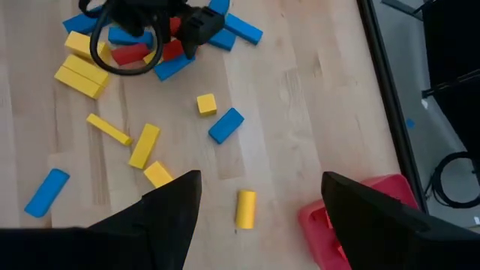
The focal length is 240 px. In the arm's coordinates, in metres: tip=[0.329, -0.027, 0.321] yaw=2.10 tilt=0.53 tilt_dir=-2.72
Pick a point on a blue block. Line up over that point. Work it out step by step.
Blue block: pixel (37, 207)
Going straight down, the gripper lands at: (235, 178)
Error right in the picture ≈ -0.318 m
Error up in the picture ≈ -0.047 m
Picture right, in the arm's axes = (cos(yaw), sin(yaw)) = (cos(2.10), sin(2.10)) = (-0.505, 0.863)
Picture up, in the arm's axes = (-sin(yaw), cos(yaw)) = (-0.863, -0.505)
Move = error right × picture right + error up × picture up = -0.318 × (-0.505, 0.863) + (-0.047) × (-0.863, -0.505) = (0.201, -0.251) m
New position = tip + move = (0.329, -0.027) + (0.201, -0.251) = (0.530, -0.278) m
Distance to move = √(0.201² + (-0.251)²) = 0.322 m
Lined up to begin with (within 0.02 m)? 0.322 ≥ 0.02, so no
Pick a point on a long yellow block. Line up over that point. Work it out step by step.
Long yellow block: pixel (70, 78)
Going straight down, the gripper lands at: (235, 178)
Error right in the picture ≈ -0.285 m
Error up in the picture ≈ 0.169 m
Picture right, in the arm's axes = (cos(yaw), sin(yaw)) = (cos(2.10), sin(2.10)) = (-0.505, 0.863)
Picture up, in the arm's axes = (-sin(yaw), cos(yaw)) = (-0.863, -0.505)
Move = error right × picture right + error up × picture up = -0.285 × (-0.505, 0.863) + 0.169 × (-0.863, -0.505) = (-0.002, -0.331) m
New position = tip + move = (0.329, -0.027) + (-0.002, -0.331) = (0.327, -0.358) m
Distance to move = √((-0.002)² + (-0.331)²) = 0.331 m
Lined up to begin with (within 0.02 m)? 0.331 ≥ 0.02, so no
